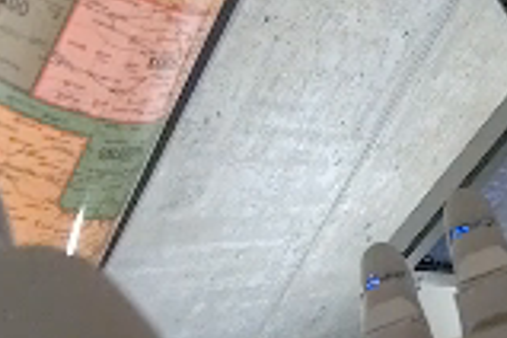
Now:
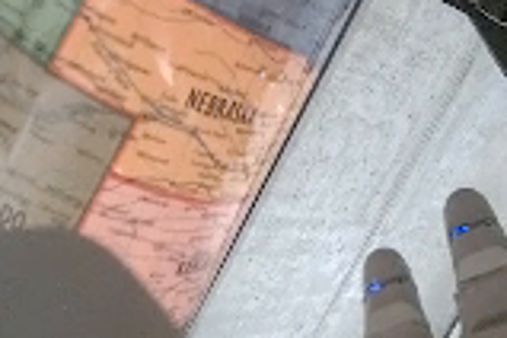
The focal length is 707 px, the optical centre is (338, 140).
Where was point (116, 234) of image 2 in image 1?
[98, 25]
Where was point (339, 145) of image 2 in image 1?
[335, 58]
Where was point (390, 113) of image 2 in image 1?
[386, 29]
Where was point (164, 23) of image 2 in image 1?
out of view
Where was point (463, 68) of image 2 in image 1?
out of view
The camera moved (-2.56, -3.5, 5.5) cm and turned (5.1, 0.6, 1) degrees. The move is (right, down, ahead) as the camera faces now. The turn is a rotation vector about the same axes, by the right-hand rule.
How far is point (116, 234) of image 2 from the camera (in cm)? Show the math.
Match in image 1: (98, 25)
Lens distortion: small, but non-square pixels can throw off triangulation
Estimated depth ≈ 18.1 cm
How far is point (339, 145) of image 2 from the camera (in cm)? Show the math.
Match in image 1: (335, 58)
Lens distortion: small, but non-square pixels can throw off triangulation
Estimated depth ≈ 144.5 cm
